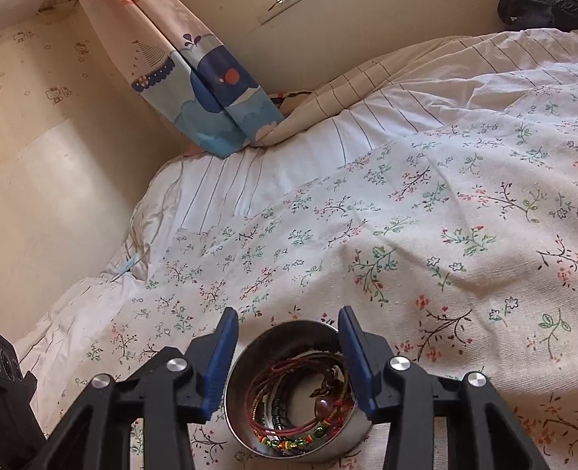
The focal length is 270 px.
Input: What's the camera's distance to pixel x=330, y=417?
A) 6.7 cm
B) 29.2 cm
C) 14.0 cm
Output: C)
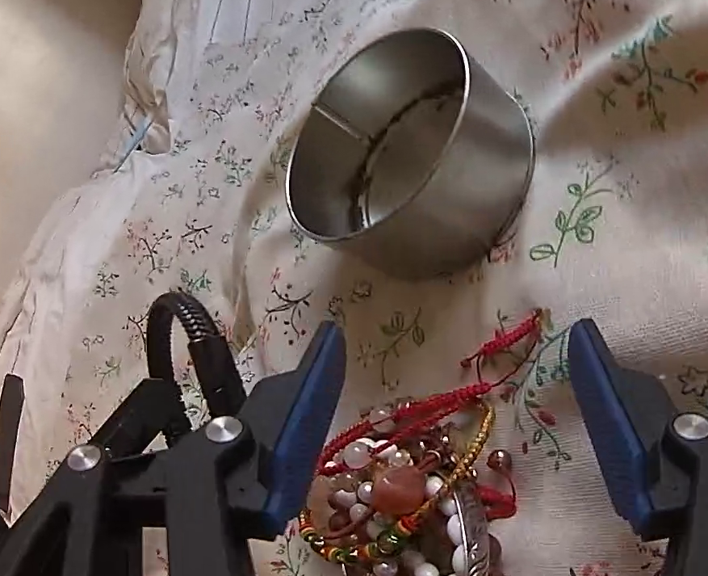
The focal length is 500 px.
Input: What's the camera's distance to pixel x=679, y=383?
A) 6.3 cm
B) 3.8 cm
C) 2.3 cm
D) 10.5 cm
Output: D)
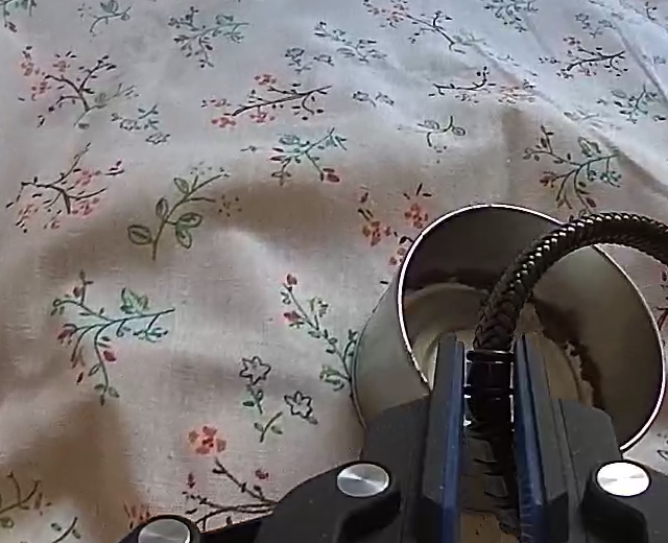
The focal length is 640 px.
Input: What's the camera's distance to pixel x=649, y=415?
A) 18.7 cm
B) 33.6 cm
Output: A)
